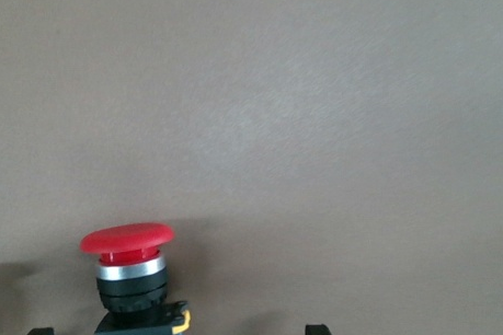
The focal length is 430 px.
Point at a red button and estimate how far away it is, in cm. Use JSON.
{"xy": [126, 244], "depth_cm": 16.6}
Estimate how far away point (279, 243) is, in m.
0.197
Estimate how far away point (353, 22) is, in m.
0.197
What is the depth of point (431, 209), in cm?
19.6
